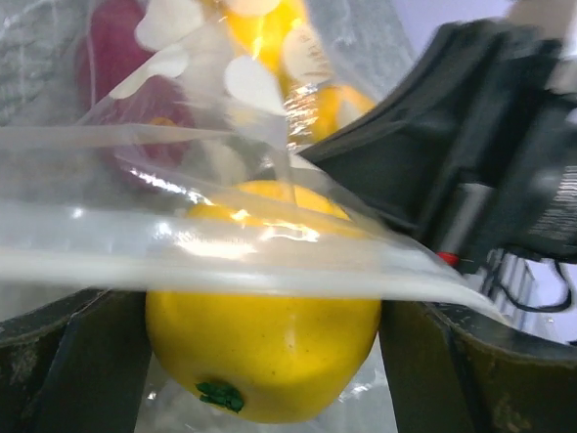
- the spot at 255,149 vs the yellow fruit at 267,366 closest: The yellow fruit at 267,366.
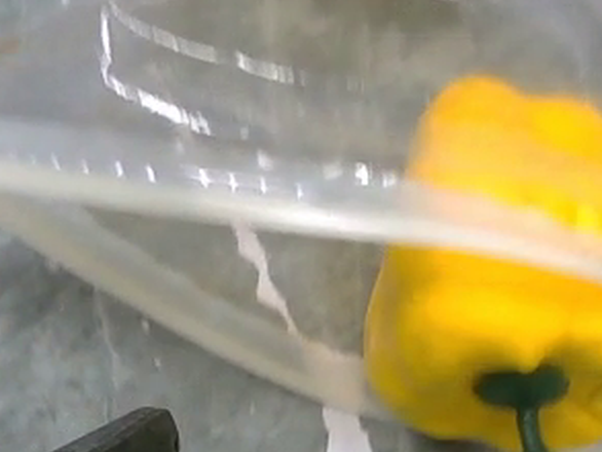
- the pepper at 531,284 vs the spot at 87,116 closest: The pepper at 531,284.
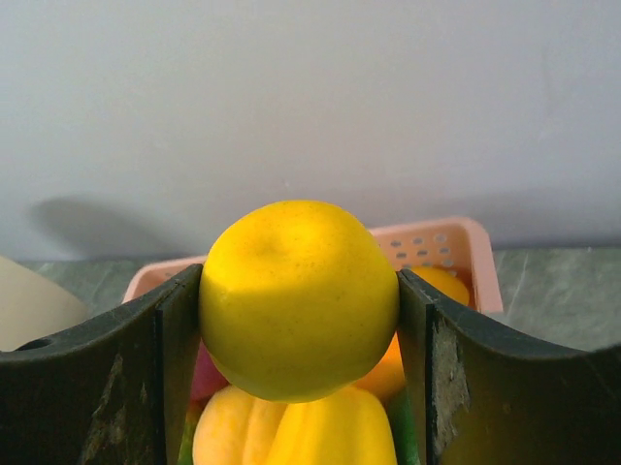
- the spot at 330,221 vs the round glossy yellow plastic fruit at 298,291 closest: The round glossy yellow plastic fruit at 298,291.
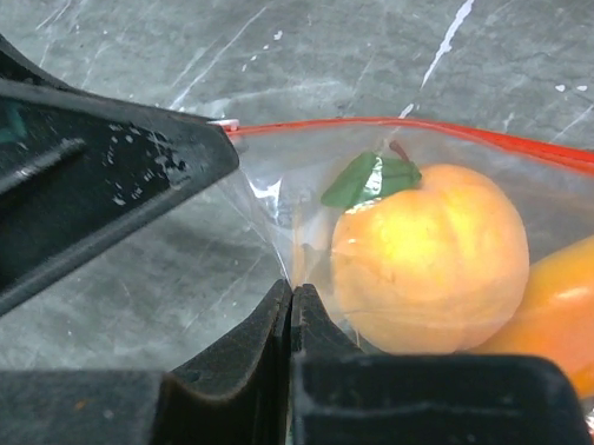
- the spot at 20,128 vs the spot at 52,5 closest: The spot at 20,128.
